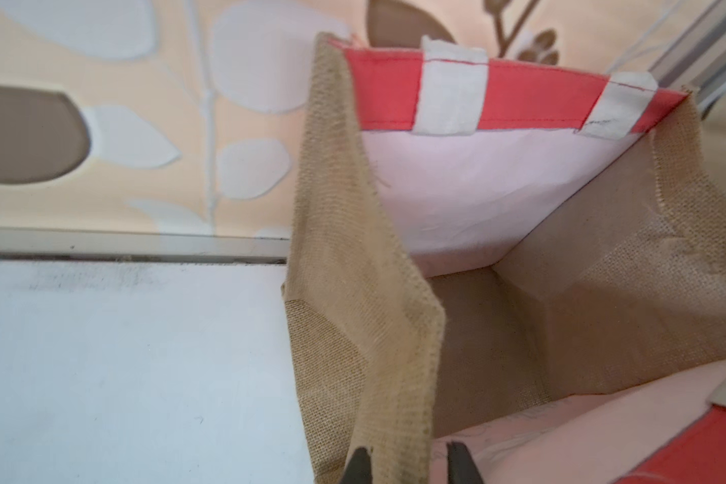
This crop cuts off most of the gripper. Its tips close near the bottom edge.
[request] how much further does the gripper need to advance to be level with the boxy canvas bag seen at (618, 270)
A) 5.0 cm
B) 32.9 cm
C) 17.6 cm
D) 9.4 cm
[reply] C
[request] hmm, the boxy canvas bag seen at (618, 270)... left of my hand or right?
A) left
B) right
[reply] B
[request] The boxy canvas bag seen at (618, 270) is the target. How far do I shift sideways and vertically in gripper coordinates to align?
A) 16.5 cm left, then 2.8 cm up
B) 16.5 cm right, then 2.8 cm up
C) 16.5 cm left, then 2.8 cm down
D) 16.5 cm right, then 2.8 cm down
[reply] D
